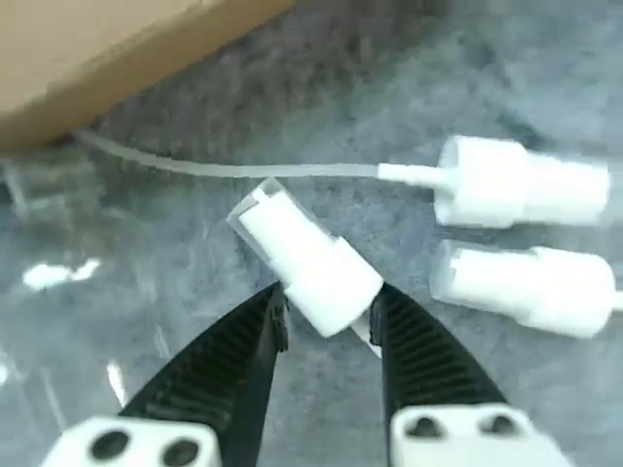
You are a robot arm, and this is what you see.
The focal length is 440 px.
### is pixel (132, 58) closer than 20 cm to the camera
Answer in JSON.
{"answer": true}

### Need depth of pixel (98, 317) from the camera. Use centimeters. Answer in JSON.
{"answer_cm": 12.8}

### please estimate depth for pixel (557, 90)
Use centimeters. Answer in JSON.
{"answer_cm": 11.4}

### Hey, which is nearer the camera, pixel (133, 443) or pixel (402, 326)? Answer in JSON.
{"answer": "pixel (133, 443)"}

### Along the viewing direction, how far away is pixel (568, 174) in centimeters? Answer in JSON.
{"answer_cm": 10.5}

### i need the depth for pixel (27, 282)
Use centimeters. Answer in JSON.
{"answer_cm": 12.4}

### If you measured straight from pixel (132, 58) to pixel (27, 282) with a ruler, what would you get in centimeters? Answer in JSON.
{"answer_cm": 7.8}

